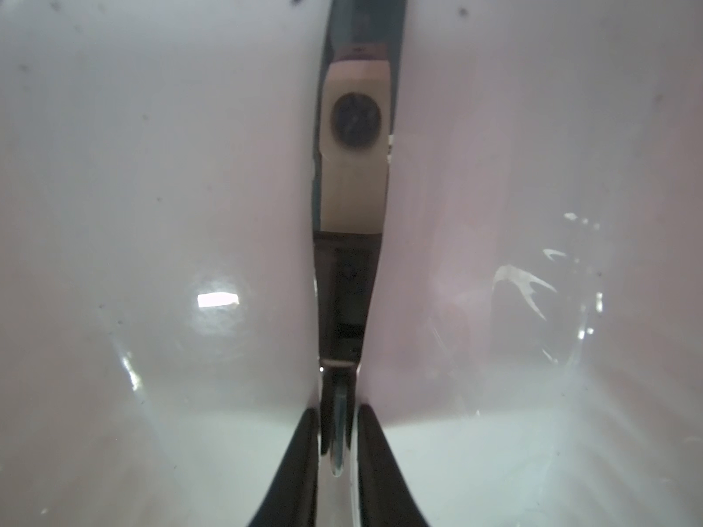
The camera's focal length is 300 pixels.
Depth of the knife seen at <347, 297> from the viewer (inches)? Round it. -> 3 inches.
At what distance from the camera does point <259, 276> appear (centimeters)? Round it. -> Roughly 7 centimeters.
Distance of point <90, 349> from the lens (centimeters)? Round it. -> Maybe 7 centimeters.
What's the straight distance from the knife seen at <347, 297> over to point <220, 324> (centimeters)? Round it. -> Looks like 3 centimeters.
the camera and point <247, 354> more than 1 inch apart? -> yes
